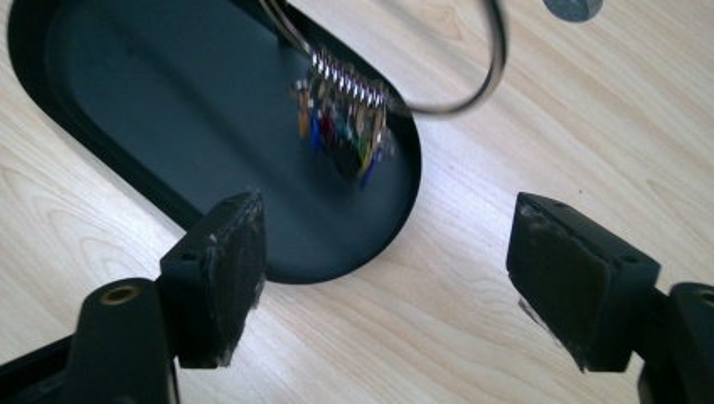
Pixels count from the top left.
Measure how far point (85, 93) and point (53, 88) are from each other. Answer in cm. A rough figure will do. 2
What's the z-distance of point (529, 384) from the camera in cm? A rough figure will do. 25
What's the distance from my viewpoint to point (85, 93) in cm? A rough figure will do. 26
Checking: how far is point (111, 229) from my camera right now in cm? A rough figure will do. 25
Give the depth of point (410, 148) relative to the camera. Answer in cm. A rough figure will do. 26
